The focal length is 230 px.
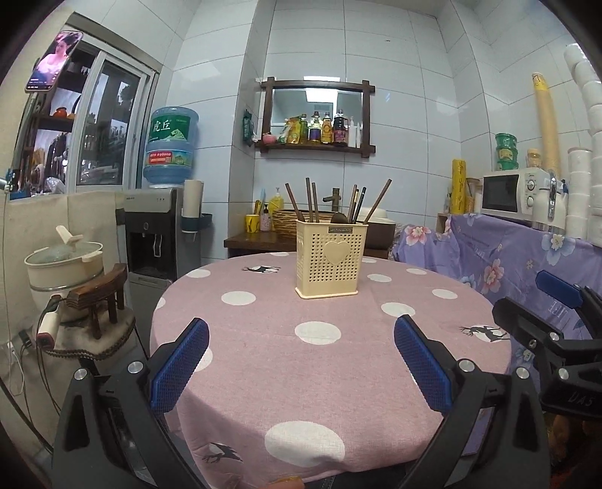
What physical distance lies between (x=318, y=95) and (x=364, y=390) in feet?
5.373

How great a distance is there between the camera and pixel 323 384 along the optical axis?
0.740 ft

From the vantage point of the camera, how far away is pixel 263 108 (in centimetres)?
133.2

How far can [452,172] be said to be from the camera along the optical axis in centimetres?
116.4

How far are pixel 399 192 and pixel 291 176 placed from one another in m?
0.720

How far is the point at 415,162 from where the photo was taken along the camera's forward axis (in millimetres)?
1340

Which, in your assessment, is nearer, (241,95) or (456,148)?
(241,95)

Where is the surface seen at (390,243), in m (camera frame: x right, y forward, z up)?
(0.416, 1.028, 0.043)

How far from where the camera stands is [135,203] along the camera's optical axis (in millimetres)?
843

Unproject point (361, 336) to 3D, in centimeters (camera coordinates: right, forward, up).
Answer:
(9.2, 32.9, -12.8)

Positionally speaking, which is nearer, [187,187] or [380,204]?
[187,187]

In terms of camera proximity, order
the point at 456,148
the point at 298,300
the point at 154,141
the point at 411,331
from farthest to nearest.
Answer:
the point at 456,148 → the point at 154,141 → the point at 298,300 → the point at 411,331

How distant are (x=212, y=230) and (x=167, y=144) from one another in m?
0.505

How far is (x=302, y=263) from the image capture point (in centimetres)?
45.7

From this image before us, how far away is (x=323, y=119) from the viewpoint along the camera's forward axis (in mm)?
1275

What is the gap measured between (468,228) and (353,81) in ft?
3.968

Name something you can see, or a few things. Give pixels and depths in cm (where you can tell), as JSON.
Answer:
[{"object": "water dispenser", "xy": [154, 233]}, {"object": "stool", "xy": [94, 335]}, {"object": "cream perforated utensil holder", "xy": [330, 259], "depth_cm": 45.7}, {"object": "round table", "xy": [263, 361], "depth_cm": 26.2}]

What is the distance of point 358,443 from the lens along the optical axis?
145mm
